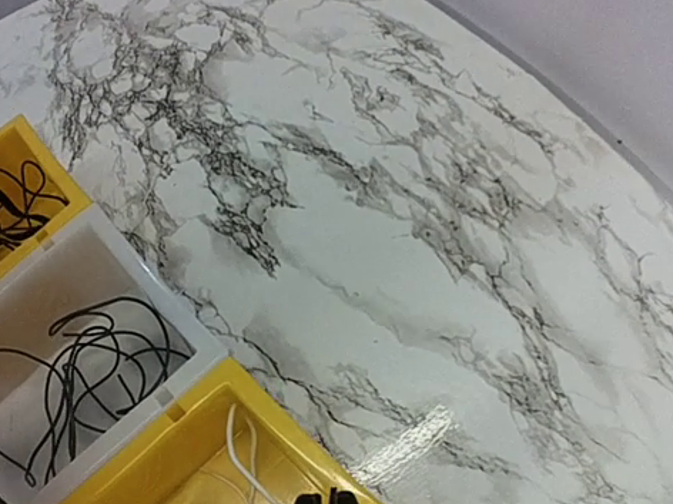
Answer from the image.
Work out how much farther the point at (250, 184) lies from the camera than the point at (49, 385) does. A rough figure will do. -> 9 cm
Work out how much farther the point at (270, 237) lies from the camera than the white bin near (150, 285) does. A rough figure will do. -> 11 cm
Work out how much farther the point at (521, 333) lies from the camera than the point at (211, 450) does. A rough figure will do. -> 6 cm
What's the distance to the point at (479, 382) from the camera position? A rough figure will do. -> 28 cm
how far away is the point at (573, 477) from the camera in this shot
A rough figure will do. -> 25 cm
how far apart the white bin near (150, 285) and the point at (521, 333)
A rough figure will do. -> 23 cm
Give me the direct distance from the point at (270, 237) to the point at (211, 450). A rough figure will do. -> 15 cm
